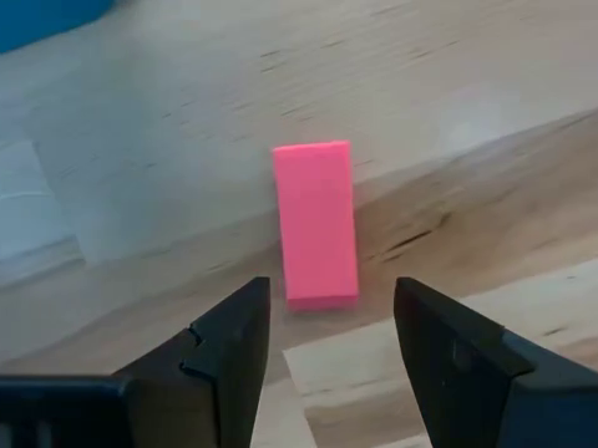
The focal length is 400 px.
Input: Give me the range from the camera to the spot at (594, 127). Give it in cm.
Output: approx. 11.3 cm
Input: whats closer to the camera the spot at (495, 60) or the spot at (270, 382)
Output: the spot at (495, 60)
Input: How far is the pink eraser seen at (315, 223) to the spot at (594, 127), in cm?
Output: approx. 8.4 cm
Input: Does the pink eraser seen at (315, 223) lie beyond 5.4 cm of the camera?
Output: yep
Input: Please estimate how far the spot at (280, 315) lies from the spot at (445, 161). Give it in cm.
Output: approx. 6.8 cm
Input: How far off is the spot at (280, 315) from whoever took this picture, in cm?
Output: approx. 12.7 cm
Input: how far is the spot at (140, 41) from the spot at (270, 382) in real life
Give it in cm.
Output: approx. 11.0 cm
